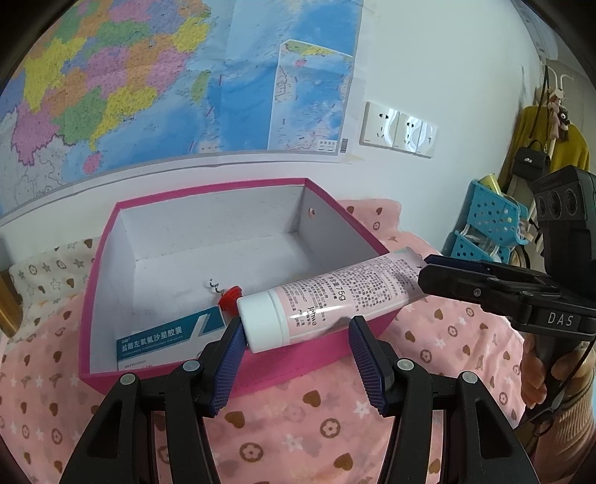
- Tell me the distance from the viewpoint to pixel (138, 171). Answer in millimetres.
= 251
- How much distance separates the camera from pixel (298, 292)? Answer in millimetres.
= 122
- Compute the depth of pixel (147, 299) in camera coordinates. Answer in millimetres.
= 254
